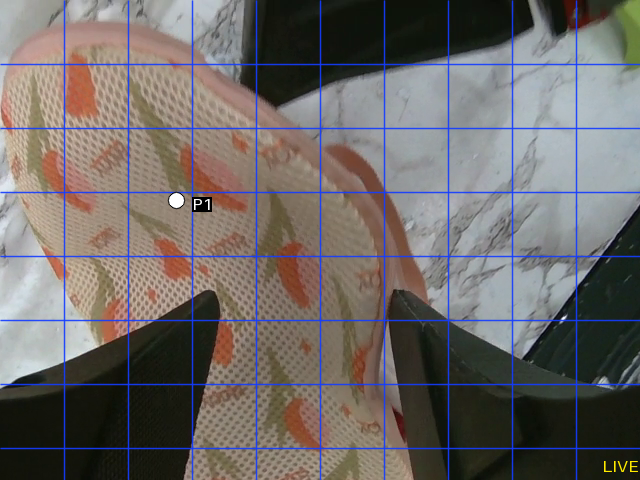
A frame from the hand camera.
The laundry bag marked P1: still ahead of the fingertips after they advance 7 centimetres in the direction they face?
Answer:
No
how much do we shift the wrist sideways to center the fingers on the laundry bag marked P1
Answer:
For the fingers to line up with the laundry bag marked P1, the hand should shift 4.5 centimetres to the left.
